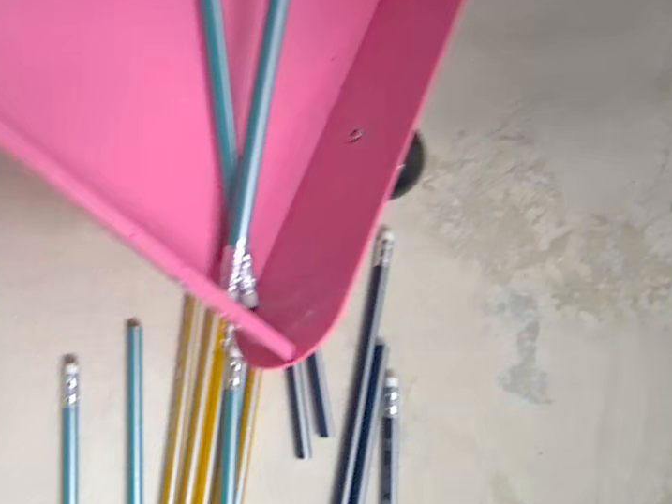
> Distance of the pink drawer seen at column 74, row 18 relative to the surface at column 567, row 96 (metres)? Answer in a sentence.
A string stretched from the surface at column 567, row 96 to the pink drawer seen at column 74, row 18 would measure 0.34m.
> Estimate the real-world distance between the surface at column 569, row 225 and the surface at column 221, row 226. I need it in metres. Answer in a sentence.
The surface at column 569, row 225 and the surface at column 221, row 226 are 0.27m apart.
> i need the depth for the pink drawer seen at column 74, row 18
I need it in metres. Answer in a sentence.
Looking through the camera, the pink drawer seen at column 74, row 18 is about 0.18m away.
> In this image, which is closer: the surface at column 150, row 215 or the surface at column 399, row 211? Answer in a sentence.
Comparing how far the surface at column 150, row 215 and the surface at column 399, row 211 are from the camera, the nearer is the surface at column 150, row 215.
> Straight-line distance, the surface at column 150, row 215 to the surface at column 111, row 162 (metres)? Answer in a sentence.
The estimated distance from the surface at column 111, row 162 to the surface at column 150, row 215 is 0.02m.
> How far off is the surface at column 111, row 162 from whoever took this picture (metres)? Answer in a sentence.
From where the picture was taken, the surface at column 111, row 162 is about 0.18m away.
